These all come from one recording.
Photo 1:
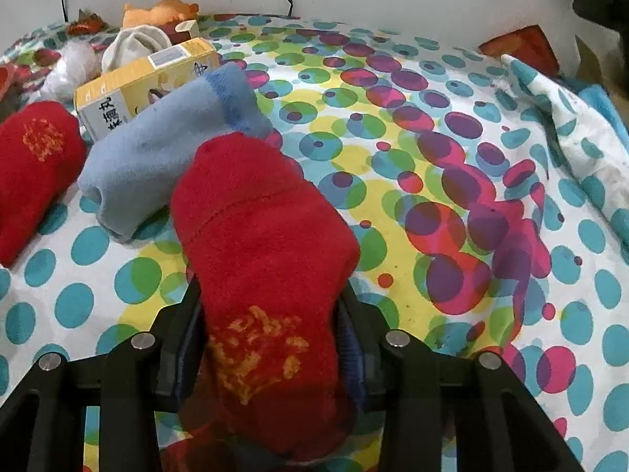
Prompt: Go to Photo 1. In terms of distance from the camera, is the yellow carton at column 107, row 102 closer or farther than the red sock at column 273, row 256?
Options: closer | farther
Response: farther

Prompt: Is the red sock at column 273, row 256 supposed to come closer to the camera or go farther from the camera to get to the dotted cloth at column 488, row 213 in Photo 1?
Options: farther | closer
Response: farther

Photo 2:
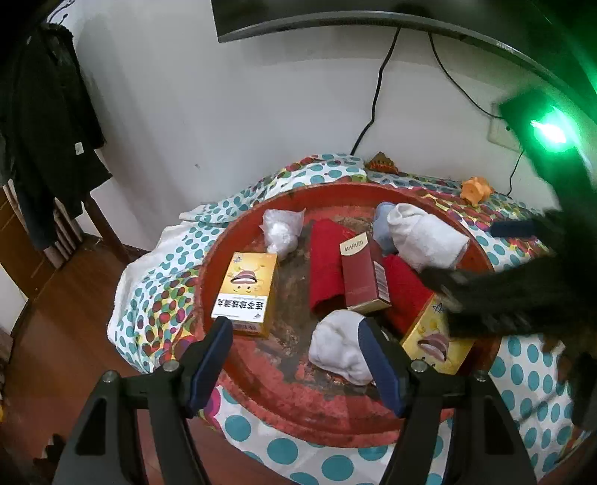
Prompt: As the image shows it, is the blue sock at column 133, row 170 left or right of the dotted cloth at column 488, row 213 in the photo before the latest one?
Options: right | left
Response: left

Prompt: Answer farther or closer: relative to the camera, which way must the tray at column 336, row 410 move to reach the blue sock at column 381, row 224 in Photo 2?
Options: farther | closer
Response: farther

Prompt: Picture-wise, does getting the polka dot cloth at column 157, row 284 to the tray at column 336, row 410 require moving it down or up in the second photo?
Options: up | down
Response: down

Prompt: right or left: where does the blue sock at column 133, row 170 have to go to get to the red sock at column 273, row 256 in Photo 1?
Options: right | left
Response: right

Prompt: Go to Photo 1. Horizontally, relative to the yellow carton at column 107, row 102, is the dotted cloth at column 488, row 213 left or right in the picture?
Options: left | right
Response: right

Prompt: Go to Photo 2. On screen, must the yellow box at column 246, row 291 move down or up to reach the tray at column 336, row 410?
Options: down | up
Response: down

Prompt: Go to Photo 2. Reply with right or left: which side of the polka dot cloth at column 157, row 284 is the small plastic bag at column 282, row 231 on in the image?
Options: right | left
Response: right

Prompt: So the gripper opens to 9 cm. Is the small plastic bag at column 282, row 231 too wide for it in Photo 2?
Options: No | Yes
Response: No

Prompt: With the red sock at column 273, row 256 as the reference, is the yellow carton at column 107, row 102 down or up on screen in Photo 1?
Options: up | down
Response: up

